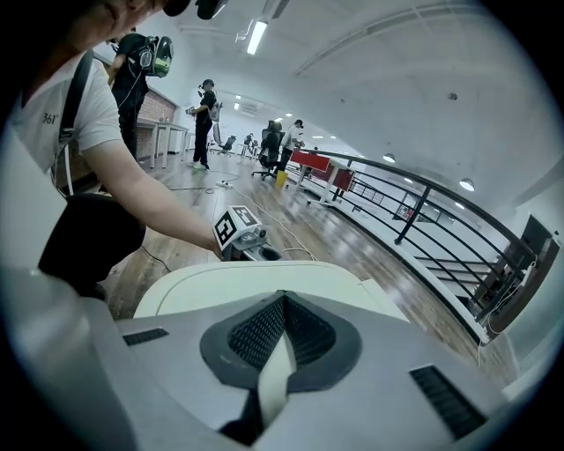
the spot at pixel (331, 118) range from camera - 3.64 metres
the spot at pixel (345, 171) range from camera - 1.95 metres
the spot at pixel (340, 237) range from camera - 1.32 metres
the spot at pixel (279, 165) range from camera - 2.66 metres
